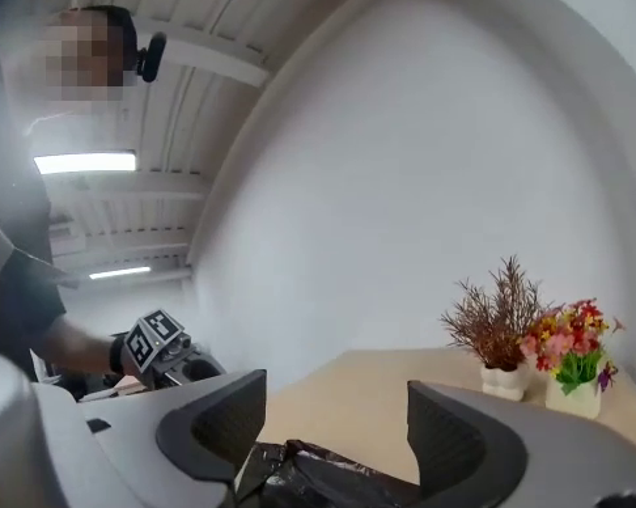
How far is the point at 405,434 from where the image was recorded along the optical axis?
283 millimetres

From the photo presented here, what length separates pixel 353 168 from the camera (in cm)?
97.2

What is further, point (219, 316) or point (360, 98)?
point (219, 316)

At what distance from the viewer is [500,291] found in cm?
27.5

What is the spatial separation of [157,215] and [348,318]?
357.8 centimetres

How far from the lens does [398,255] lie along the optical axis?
0.822 m

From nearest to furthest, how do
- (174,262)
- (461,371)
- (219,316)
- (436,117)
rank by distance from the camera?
(461,371) → (436,117) → (219,316) → (174,262)

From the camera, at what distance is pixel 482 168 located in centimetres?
56.7

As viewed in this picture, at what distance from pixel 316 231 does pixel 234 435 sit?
1131 mm

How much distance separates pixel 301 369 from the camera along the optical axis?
1351 millimetres

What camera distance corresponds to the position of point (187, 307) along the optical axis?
425.9 centimetres

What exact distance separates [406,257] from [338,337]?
614mm

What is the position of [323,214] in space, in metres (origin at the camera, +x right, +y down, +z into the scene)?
(0.032, -0.229, 1.126)

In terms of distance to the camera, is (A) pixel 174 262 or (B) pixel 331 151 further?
(A) pixel 174 262

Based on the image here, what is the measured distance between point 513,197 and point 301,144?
118.7cm

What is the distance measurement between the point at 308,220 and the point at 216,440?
47.18 inches

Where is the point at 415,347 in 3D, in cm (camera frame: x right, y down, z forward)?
(43.2, 41.4, 75.3)

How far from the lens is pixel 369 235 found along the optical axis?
0.925 m

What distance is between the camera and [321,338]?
1.187 meters

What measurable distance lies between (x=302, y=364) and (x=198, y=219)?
105.65 inches

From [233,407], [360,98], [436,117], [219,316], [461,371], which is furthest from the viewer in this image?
[219,316]

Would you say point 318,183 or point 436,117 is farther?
point 318,183

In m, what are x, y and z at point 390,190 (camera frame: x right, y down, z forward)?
(0.321, -0.291, 0.839)
